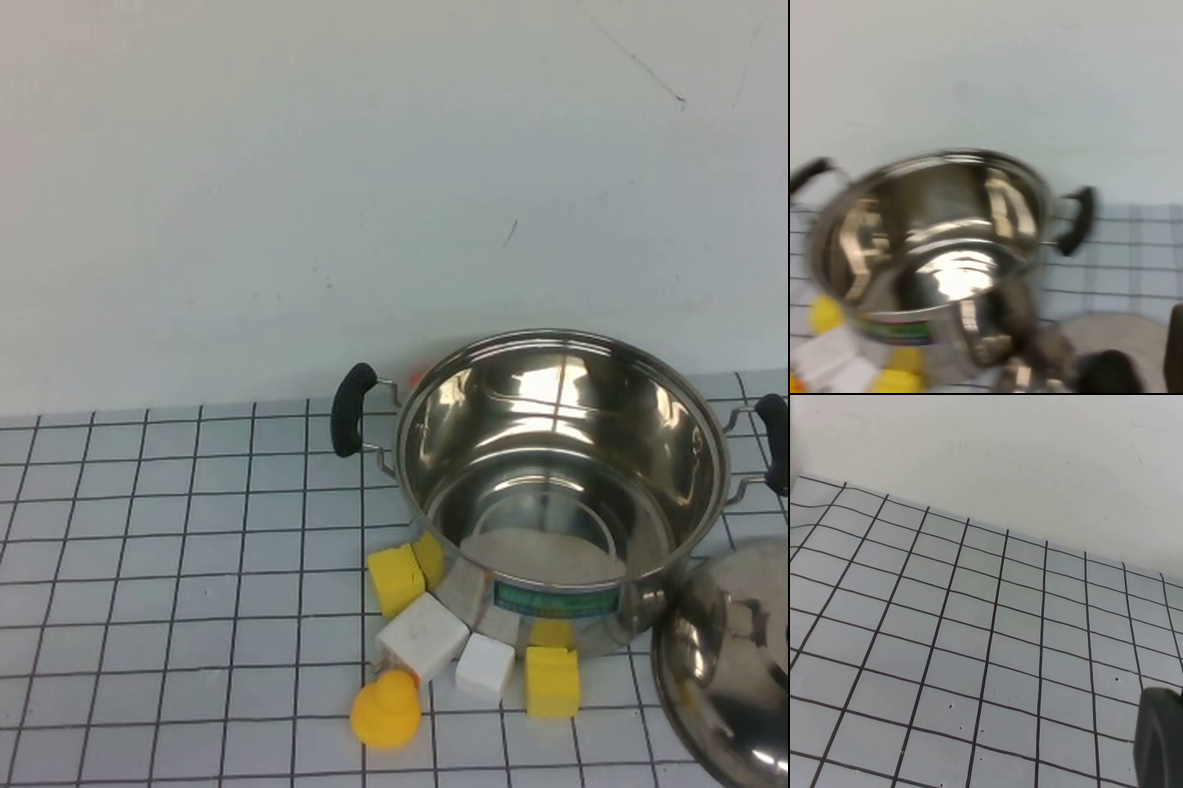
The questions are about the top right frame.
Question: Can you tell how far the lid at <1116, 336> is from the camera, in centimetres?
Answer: The lid at <1116, 336> sits about 44.4 cm away.

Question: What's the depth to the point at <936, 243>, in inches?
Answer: I'd estimate 23.3 in.

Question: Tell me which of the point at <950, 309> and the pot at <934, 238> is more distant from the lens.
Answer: The pot at <934, 238> lies farther out.

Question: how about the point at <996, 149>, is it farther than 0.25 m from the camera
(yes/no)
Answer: yes

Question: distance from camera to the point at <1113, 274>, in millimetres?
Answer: About 548 mm from the camera.

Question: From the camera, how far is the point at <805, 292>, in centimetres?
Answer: 59.3 cm.

